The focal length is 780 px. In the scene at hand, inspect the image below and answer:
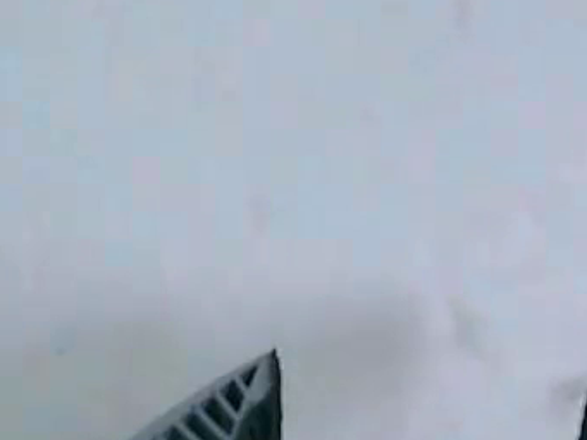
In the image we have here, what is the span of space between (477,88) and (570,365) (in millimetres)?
61

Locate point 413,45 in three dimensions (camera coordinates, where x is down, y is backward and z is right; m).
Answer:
(-0.038, -0.168, 0.026)

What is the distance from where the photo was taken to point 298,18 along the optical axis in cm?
16.6

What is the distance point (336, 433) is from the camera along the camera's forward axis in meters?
0.141

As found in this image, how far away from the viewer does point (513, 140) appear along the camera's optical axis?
165mm

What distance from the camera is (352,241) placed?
0.153 m

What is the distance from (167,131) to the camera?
6.04 inches

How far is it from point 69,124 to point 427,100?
0.073 metres

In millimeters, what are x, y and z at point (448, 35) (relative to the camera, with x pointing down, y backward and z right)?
(-41, -170, 34)

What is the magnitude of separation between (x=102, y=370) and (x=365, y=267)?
0.053 m

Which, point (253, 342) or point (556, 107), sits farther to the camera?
point (556, 107)

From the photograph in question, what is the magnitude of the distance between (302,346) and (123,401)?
3.3 centimetres

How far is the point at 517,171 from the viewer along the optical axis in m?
0.163

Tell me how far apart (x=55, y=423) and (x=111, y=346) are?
0.016 meters

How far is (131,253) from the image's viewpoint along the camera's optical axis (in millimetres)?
145

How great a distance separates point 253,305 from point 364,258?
0.078 feet

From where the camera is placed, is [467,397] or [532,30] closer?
[467,397]

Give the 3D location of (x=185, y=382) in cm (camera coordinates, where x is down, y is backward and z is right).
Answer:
(2.9, -14.0, -1.9)

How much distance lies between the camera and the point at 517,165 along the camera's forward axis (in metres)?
0.164

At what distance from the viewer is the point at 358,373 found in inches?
5.71

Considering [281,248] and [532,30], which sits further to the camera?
[532,30]
